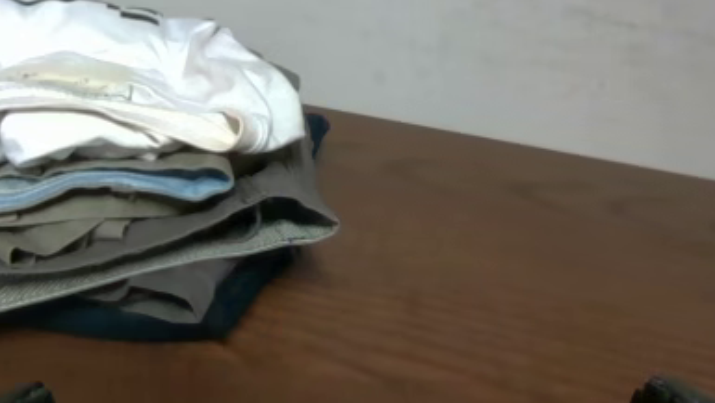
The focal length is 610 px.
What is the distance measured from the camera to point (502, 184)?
550 millimetres

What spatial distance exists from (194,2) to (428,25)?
224 millimetres

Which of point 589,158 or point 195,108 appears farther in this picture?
point 589,158

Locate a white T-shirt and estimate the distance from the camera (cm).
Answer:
(64, 78), 30.9 cm

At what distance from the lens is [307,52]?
0.594 m

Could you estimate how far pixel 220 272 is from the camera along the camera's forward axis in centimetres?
29.8

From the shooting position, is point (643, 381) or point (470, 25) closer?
point (643, 381)

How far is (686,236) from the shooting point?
535 millimetres

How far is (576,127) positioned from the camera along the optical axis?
63.2 centimetres

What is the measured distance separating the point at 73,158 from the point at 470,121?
1.431 ft

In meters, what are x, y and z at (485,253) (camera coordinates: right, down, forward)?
(0.094, 0.038, 0.448)

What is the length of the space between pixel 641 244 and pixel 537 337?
7.34 inches

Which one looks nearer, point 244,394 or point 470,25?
point 244,394

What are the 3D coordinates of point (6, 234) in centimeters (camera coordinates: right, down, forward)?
(-15.3, 1.5, 25.8)

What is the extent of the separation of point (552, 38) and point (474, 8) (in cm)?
8.2

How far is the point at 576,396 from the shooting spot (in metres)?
0.344

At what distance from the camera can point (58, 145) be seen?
270 millimetres

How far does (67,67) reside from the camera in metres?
0.321
